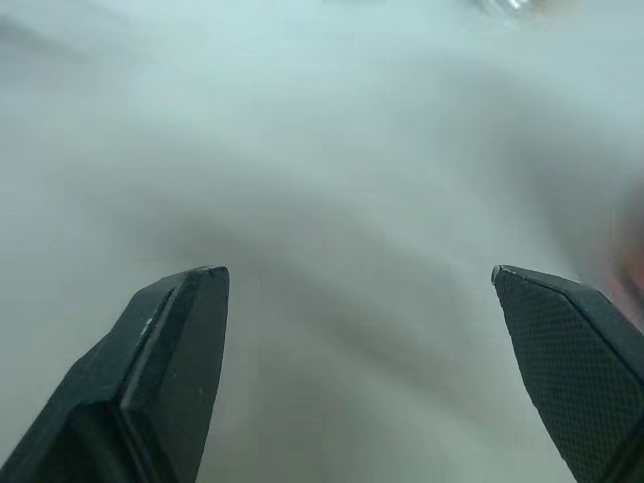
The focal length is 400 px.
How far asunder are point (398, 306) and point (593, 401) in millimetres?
68

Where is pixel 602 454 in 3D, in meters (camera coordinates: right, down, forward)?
(0.044, 0.034, 0.062)

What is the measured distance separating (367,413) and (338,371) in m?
0.01

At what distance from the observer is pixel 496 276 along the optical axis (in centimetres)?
10.0

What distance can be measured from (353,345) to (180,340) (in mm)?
64

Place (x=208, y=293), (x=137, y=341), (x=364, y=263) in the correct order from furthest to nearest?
(x=364, y=263) → (x=208, y=293) → (x=137, y=341)

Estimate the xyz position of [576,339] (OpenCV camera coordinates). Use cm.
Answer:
(4.4, 1.7, 6.8)

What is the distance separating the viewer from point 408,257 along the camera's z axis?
0.469ft

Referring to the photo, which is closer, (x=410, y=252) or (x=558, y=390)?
(x=558, y=390)

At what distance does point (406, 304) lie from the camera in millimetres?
129

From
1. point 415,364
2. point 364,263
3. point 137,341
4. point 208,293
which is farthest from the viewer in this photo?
point 364,263

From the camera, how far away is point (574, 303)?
7.1 centimetres

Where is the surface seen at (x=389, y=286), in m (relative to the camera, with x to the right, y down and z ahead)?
(0.023, 0.015, 0.134)

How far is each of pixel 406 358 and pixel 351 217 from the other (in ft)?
0.20

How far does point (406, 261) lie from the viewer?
142mm

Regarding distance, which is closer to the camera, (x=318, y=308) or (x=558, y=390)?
(x=558, y=390)

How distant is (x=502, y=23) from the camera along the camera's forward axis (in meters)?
0.33

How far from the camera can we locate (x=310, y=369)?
10.8cm

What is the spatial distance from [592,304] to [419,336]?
0.06 m

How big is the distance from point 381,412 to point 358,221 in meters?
0.07

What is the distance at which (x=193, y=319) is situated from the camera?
72 mm

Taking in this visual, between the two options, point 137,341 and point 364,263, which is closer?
point 137,341

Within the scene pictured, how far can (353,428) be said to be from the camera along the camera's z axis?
0.10 m
